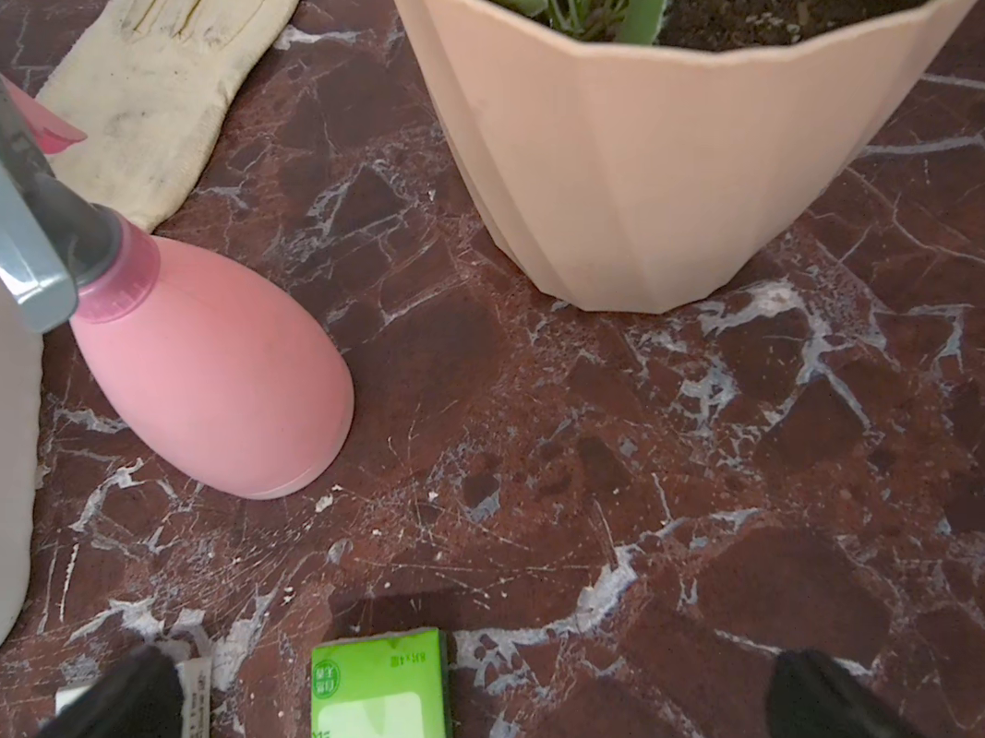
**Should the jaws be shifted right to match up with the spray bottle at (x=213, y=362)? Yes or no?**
No

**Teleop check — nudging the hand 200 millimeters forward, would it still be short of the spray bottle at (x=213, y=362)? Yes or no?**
No

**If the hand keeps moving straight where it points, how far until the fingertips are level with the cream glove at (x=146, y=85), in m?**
Around 0.366 meters

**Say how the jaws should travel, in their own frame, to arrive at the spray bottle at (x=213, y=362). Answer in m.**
0.091 meters to the left, then 0.021 meters down, then 0.123 meters forward

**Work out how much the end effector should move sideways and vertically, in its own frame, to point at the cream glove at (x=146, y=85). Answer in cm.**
21.9 centimeters to the left, then 3.2 centimeters up

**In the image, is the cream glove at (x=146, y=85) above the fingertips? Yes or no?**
Yes

